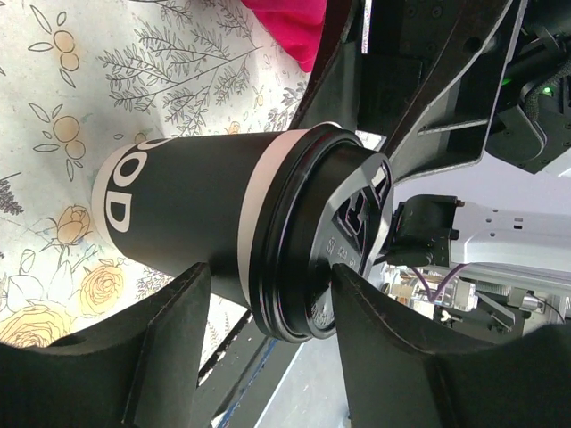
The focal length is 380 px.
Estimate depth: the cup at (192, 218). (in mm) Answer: 149 millimeters
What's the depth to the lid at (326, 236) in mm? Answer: 136 millimeters
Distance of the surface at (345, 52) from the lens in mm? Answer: 220 millimeters
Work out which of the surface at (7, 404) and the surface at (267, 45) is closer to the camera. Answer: the surface at (7, 404)
